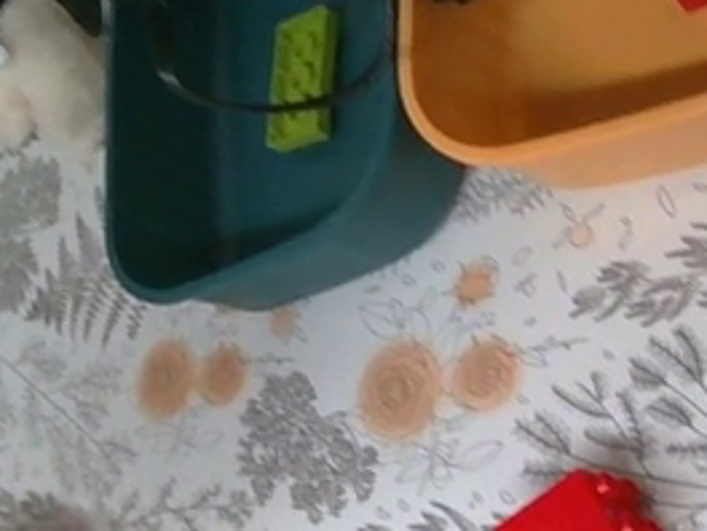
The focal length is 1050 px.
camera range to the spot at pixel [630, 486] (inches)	13.5
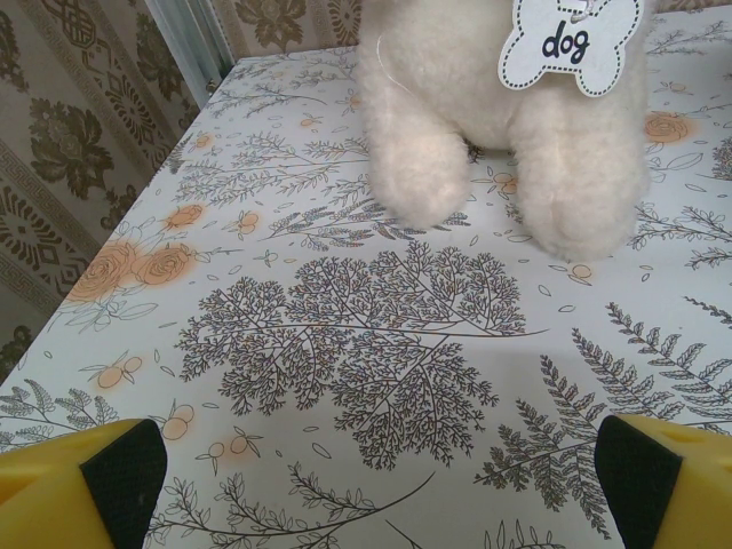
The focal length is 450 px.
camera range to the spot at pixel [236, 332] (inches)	8.1
